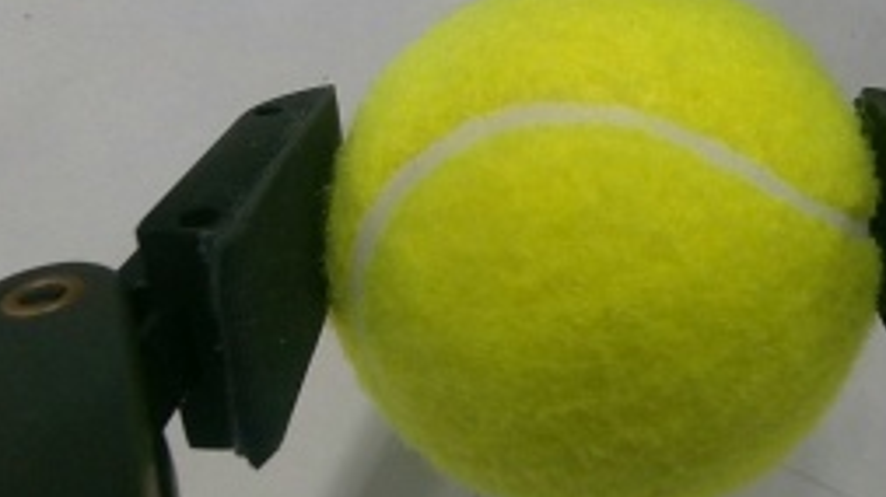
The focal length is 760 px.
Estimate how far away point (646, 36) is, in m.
0.085
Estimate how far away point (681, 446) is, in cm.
8.6
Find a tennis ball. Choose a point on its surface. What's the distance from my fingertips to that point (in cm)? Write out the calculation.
Where the fingertips would meet: pixel (579, 173), depth ≈ 10.8 cm
Tennis ball: pixel (604, 264), depth ≈ 8.1 cm
Forward = object depth - fingertip depth = 8.1 - 10.8 = -2.7 cm
Right of the fingertips ≈ 0.1 cm
Down from the fingertips ≈ 1.1 cm
Total distance = sqrt(forward^2 + right^2 + down^2) = sqrt((-2.7)^2 + 0.1^2 + 1.1^2) = 2.9 cm
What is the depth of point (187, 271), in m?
0.075
